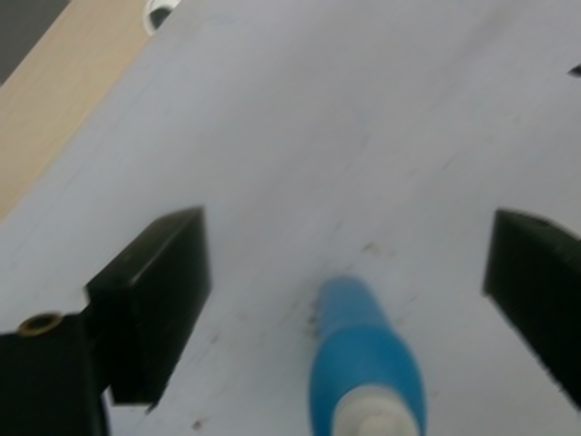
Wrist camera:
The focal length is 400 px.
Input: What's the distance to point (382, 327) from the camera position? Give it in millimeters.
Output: 181 millimeters
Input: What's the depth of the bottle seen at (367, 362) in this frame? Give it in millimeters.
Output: 166 millimeters
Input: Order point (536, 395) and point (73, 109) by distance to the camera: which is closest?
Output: Point (536, 395)
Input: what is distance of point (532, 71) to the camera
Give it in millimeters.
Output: 320 millimeters
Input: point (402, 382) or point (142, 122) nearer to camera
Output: Point (402, 382)
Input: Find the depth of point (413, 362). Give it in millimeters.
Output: 173 millimeters
